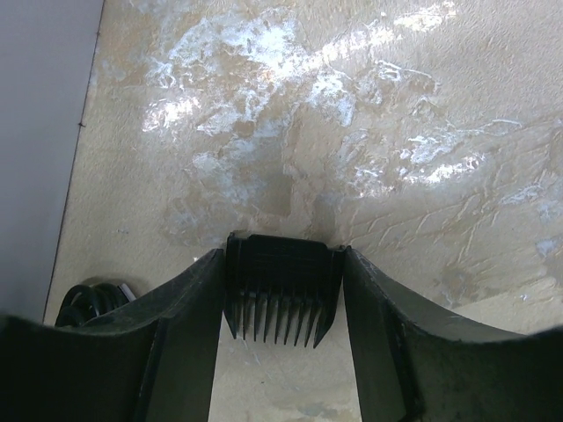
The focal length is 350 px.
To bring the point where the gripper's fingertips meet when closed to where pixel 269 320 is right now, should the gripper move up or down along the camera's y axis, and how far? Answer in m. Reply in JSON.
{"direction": "down", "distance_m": 0.028}

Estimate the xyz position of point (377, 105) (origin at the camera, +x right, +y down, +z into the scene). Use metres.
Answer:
(0.035, -0.043, 0.135)

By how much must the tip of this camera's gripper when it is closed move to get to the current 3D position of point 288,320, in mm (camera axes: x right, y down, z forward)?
(2, 28, 5)

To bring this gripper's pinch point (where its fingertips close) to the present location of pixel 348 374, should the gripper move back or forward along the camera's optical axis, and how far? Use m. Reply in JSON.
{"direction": "forward", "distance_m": 0.020}

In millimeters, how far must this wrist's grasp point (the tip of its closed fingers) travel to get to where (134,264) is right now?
68

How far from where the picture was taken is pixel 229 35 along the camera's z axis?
12.9 centimetres

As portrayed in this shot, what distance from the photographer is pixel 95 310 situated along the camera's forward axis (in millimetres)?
139

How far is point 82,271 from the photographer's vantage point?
0.510 ft

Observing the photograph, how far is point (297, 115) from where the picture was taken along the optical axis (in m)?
0.136

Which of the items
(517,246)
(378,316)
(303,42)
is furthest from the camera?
(517,246)

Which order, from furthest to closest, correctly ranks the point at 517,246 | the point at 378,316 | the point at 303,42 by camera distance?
the point at 517,246, the point at 303,42, the point at 378,316

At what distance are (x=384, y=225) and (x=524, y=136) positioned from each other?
6.6 cm

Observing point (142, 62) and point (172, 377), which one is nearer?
point (172, 377)

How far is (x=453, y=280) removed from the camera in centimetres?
15.5

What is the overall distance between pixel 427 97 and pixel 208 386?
13.2 centimetres

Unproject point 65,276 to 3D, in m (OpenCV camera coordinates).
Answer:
(-0.102, 0.027, 0.156)

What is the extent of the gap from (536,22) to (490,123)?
0.038 meters

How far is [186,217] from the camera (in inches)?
5.83

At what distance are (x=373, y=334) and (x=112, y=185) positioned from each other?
118 millimetres

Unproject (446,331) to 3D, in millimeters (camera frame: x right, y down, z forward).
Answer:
(29, 21, 63)

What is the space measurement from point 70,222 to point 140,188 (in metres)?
0.036

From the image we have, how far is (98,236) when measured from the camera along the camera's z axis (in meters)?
0.151

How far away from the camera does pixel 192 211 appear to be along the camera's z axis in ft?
0.484

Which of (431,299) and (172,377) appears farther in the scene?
(431,299)

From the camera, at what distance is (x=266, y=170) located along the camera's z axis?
142mm

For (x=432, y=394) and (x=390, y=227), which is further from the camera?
(x=390, y=227)

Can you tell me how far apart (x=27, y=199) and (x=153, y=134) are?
0.170ft
